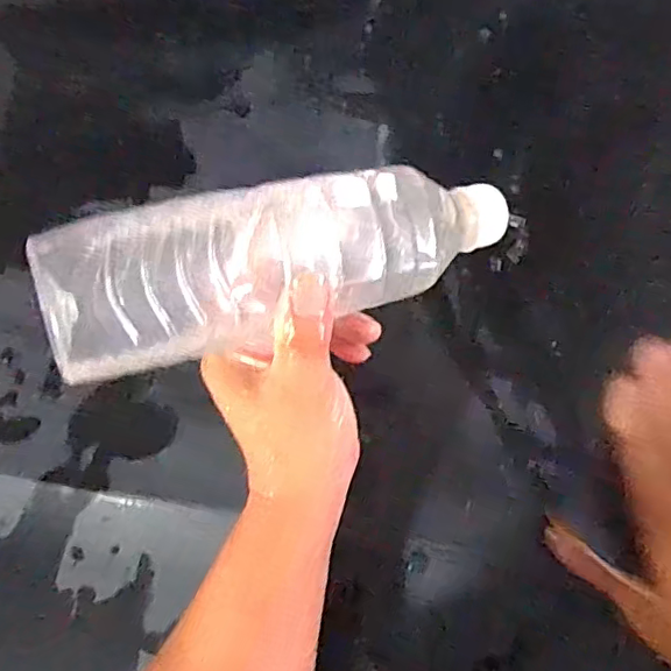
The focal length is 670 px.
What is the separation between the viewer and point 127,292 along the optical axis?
0.936 feet

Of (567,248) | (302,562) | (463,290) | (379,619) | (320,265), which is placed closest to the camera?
(320,265)

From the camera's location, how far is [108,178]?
0.564 m

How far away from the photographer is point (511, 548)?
366 mm

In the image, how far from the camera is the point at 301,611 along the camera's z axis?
31.0 centimetres

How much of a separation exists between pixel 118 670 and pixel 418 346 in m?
0.247

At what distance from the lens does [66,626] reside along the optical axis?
383 millimetres

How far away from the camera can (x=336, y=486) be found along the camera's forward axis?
0.315 metres

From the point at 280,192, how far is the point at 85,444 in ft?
0.742

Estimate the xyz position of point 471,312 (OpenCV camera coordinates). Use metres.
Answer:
(0.081, -0.014, 0.398)

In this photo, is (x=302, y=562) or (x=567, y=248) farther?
(x=567, y=248)

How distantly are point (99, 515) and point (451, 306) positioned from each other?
24.4 cm

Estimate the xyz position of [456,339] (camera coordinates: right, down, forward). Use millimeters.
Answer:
(71, 2, 391)

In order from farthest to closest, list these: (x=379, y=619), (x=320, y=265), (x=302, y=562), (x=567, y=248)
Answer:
1. (x=567, y=248)
2. (x=379, y=619)
3. (x=302, y=562)
4. (x=320, y=265)

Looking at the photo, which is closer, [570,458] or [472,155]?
[570,458]

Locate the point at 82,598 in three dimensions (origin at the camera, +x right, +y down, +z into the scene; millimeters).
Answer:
(-147, 152, 387)

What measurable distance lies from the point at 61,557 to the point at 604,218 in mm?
403

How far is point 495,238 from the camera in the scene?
0.346 m

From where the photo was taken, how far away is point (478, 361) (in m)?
0.385

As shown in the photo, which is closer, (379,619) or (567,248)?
(379,619)

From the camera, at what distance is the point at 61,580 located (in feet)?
1.282

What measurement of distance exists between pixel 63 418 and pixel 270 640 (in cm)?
20.4
